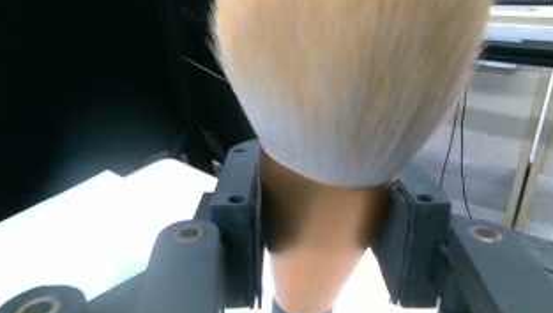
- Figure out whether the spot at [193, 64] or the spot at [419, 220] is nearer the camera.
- The spot at [419, 220] and the spot at [193, 64] differ in depth, and the closer of them is the spot at [419, 220].
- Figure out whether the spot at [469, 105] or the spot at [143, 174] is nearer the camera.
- The spot at [143, 174] and the spot at [469, 105] differ in depth, and the closer of them is the spot at [143, 174].
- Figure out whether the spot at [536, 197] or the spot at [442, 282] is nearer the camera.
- The spot at [442, 282] and the spot at [536, 197] differ in depth, and the closer of them is the spot at [442, 282].
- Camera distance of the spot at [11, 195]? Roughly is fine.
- The photo places the spot at [11, 195] at a depth of 1183 millimetres.
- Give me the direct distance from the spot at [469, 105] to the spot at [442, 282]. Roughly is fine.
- Going straight from the spot at [469, 105] to the spot at [442, 282] covers 1316 millimetres.
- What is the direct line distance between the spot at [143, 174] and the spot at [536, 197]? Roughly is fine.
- distance from the spot at [143, 174] to the spot at [536, 197] is roughly 1300 millimetres
